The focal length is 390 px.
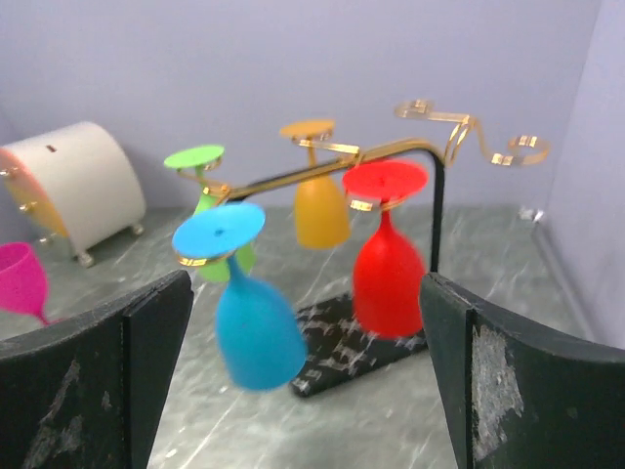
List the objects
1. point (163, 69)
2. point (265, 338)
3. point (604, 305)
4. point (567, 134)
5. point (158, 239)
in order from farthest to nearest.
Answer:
point (158, 239) → point (163, 69) → point (567, 134) → point (604, 305) → point (265, 338)

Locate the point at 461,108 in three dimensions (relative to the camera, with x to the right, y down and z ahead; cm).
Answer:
(26.5, -23.0, 71.4)

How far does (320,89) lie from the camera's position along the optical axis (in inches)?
29.17

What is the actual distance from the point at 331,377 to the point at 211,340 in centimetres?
21.0

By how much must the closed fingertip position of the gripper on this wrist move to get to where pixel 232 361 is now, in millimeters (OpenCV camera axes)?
(-77, 103, 205)

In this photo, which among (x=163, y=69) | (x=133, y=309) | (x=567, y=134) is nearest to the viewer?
(x=133, y=309)

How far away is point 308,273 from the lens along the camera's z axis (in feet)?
2.314

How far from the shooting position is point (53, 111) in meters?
0.872

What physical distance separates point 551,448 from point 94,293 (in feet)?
2.664

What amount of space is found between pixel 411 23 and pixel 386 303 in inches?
19.93

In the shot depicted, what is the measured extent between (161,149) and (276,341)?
2.273ft

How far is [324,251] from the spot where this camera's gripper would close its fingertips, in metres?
0.602

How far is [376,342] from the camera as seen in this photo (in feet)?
1.761

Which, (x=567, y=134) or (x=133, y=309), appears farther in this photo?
(x=567, y=134)

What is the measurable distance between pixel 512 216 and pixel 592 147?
0.694ft

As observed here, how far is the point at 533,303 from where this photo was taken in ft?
1.924

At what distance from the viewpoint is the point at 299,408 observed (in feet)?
1.598

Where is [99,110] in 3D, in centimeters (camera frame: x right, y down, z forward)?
(-49.5, -27.1, 85.3)

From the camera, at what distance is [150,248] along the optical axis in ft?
2.718

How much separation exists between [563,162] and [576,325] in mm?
320

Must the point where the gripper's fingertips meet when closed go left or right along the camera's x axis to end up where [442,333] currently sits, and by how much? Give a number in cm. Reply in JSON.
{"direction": "right", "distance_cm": 4.2}

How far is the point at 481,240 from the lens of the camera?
72.7cm

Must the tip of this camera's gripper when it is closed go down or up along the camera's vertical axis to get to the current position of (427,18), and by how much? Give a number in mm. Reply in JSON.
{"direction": "up", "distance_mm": 374}

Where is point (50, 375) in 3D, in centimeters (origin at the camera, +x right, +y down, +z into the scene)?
(-5.1, 2.7, 7.2)

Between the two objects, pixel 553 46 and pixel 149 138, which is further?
pixel 149 138

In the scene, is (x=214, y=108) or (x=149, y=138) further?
(x=149, y=138)

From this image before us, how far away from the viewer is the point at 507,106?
0.696m
